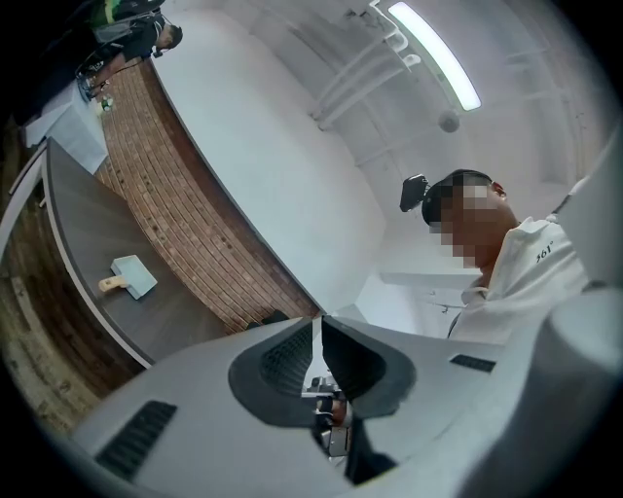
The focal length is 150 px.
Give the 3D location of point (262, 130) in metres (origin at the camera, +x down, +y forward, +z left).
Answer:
(-1.064, 1.100, 0.474)

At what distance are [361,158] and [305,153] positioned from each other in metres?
0.906

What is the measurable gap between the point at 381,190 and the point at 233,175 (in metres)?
1.899

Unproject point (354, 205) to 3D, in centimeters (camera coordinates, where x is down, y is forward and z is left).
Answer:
(-51.3, 175.8, -50.4)

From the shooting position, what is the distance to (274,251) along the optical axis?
44.68 inches

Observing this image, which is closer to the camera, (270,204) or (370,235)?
(270,204)

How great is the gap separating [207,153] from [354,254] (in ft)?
5.616

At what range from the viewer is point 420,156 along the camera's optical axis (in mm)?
1359

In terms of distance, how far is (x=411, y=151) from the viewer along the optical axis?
1.387 meters

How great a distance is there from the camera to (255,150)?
1.065m

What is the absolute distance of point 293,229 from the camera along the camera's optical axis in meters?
1.240

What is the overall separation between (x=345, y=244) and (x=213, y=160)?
4.732ft

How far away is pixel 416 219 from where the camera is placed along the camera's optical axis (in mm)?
1865

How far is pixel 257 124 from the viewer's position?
1074mm

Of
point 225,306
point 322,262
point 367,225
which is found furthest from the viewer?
point 367,225

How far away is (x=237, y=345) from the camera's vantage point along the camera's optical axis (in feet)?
0.209

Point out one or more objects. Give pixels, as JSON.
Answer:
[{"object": "pan", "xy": [133, 274]}]

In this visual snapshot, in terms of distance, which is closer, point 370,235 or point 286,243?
point 286,243
